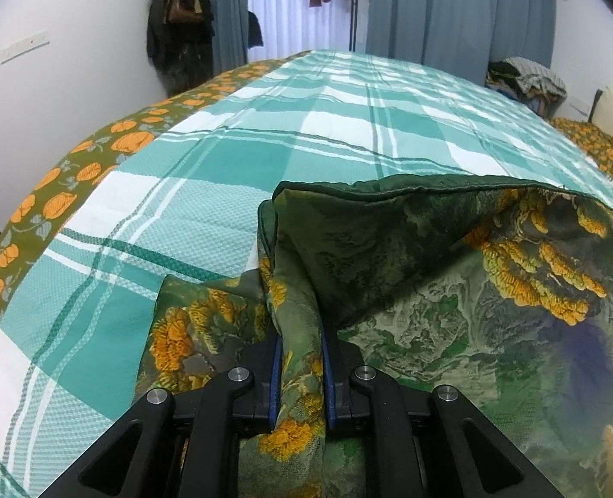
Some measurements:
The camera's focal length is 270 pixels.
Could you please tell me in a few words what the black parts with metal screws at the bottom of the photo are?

The gripper's fingers

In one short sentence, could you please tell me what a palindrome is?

A palindrome is a word or phrase that reads the same forwards and backwards.

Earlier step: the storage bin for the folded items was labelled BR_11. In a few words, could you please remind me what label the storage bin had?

BR_11

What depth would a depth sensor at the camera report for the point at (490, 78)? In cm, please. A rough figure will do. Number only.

143

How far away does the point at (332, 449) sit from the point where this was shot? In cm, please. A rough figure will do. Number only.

6

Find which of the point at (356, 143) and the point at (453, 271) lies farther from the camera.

point at (356, 143)

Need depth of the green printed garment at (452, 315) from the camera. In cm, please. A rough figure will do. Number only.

11

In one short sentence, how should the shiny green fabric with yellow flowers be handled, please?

Grip it gently and lift it slowly so it doesn't snag or tear.

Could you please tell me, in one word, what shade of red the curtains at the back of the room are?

Blue

